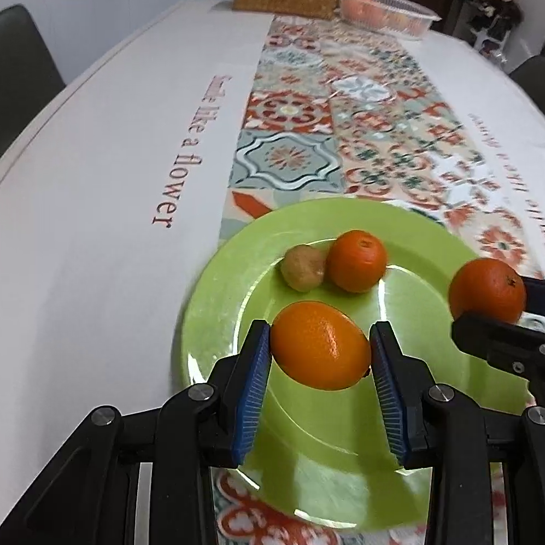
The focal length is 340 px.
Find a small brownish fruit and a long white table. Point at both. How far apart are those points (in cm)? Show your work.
Small brownish fruit: at (304, 267), depth ~ 19.9 cm
Long white table: at (68, 223), depth ~ 21.7 cm
Gap across the image ~ 19.8 cm
Depth gap = 21.7 - 19.9 = 1.8 cm
Total distance = sqrt(gap across the image**2 + depth gap**2) = sqrt(19.8**2 + 1.8**2) = 19.9 cm
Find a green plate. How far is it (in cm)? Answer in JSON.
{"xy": [370, 474], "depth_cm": 14.3}
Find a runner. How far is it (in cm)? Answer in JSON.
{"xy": [357, 103], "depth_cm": 40.2}
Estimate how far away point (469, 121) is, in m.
0.443
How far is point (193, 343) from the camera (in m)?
0.164
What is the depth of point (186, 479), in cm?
4.9
